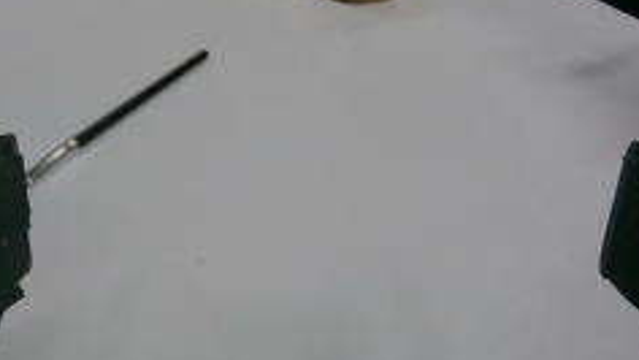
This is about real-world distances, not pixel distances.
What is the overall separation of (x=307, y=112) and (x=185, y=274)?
0.133 m

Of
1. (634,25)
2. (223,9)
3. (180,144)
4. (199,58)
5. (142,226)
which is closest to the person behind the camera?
(142,226)

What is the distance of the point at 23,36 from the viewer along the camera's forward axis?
11.59 inches

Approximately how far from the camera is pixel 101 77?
28.8cm

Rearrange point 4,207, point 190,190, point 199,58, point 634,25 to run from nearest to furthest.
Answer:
1. point 4,207
2. point 190,190
3. point 199,58
4. point 634,25

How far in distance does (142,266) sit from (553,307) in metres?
0.172

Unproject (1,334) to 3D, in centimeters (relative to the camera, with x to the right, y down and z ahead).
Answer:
(-9.8, 4.8, 17.5)

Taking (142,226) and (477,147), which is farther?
(477,147)

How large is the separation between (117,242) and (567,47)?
0.429 m

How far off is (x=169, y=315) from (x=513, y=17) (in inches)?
17.47

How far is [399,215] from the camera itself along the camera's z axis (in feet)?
0.908

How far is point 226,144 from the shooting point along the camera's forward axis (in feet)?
0.912

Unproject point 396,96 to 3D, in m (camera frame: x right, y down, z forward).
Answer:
(0.046, -0.051, 0.362)

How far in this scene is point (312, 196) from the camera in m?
0.269

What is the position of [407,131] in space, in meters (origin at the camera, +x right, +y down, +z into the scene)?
(0.048, -0.028, 0.335)

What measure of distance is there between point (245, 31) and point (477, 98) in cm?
15.7

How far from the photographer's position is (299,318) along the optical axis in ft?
0.708

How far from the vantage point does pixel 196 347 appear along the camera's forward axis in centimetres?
19.4

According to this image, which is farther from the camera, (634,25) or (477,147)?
(634,25)

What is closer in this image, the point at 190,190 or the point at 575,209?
the point at 190,190

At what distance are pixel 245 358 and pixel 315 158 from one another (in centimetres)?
11.9

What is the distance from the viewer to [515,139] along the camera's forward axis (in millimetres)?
363

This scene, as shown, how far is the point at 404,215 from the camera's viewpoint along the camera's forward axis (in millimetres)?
278
